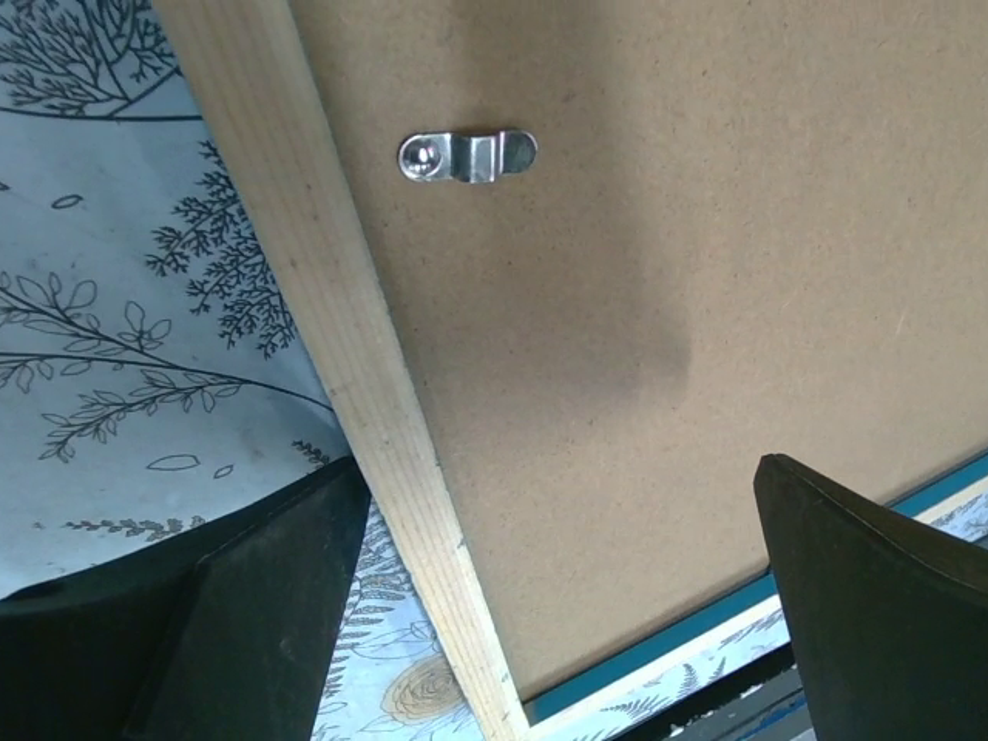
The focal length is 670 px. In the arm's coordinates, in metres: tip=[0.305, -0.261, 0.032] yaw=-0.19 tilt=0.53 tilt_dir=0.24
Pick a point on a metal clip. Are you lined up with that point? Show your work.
Metal clip: at (443, 155)
Going straight down, the gripper lands at: (538, 423)
Error right in the picture ~ -0.015 m
Error up in the picture ~ 0.067 m
Picture right, in the arm's axes = (cos(yaw), sin(yaw)) = (cos(-0.19), sin(-0.19)) = (0.982, -0.189)
Picture up, in the arm's axes = (-sin(yaw), cos(yaw)) = (0.189, 0.982)
Move = error right * picture right + error up * picture up = -0.015 * (0.982, -0.189) + 0.067 * (0.189, 0.982) = (-0.002, 0.069) m
Goal = tip + move = (0.305, -0.261) + (-0.002, 0.069) = (0.303, -0.192) m
Distance to move = sqrt((-0.002)**2 + 0.069**2) = 0.069 m
Lined up (within 0.02 m)? 0.069 >= 0.02, so no
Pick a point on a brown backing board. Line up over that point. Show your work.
Brown backing board: at (860, 216)
Going straight down, the gripper lands at: (538, 423)
Error right in the picture ~ 0.090 m
Error up in the picture ~ 0.036 m
Picture right, in the arm's axes = (cos(yaw), sin(yaw)) = (cos(-0.19), sin(-0.19)) = (0.982, -0.189)
Picture up, in the arm's axes = (-sin(yaw), cos(yaw)) = (0.189, 0.982)
Move = error right * picture right + error up * picture up = 0.090 * (0.982, -0.189) + 0.036 * (0.189, 0.982) = (0.095, 0.018) m
Goal = tip + move = (0.305, -0.261) + (0.095, 0.018) = (0.400, -0.243) m
Distance to move = sqrt(0.095**2 + 0.018**2) = 0.097 m
Lined up already (within 0.02 m)? 0.097 >= 0.02, so no
